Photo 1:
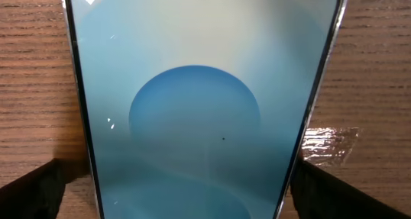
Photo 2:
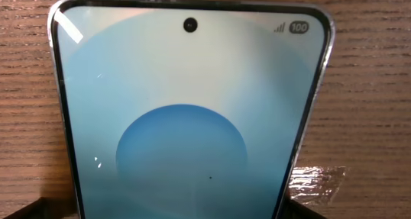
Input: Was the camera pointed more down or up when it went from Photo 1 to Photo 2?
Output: up
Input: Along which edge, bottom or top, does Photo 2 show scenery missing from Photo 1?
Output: top
